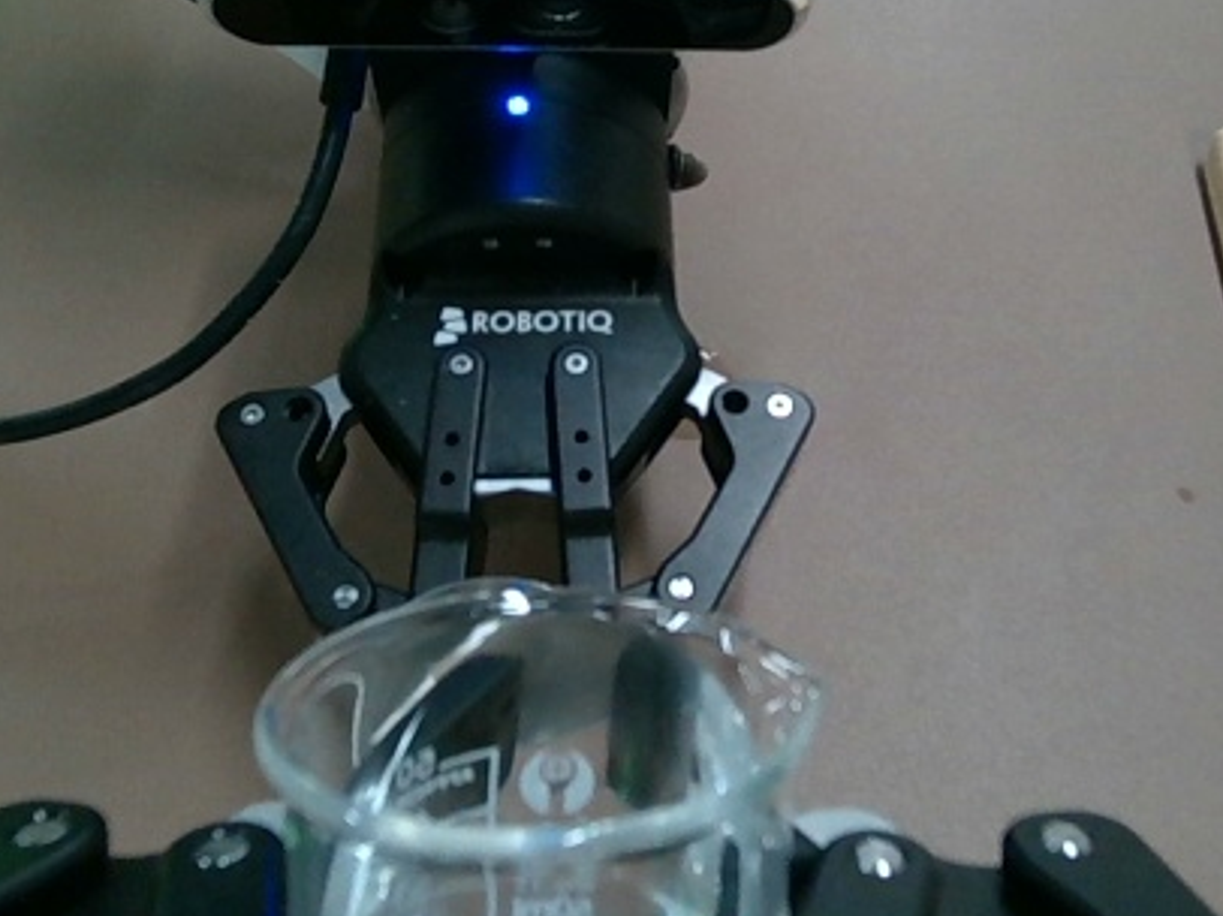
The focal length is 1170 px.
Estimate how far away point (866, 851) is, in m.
0.11
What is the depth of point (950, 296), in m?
0.37
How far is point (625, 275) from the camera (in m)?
0.25
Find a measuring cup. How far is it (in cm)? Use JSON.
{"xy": [528, 775], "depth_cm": 13.4}
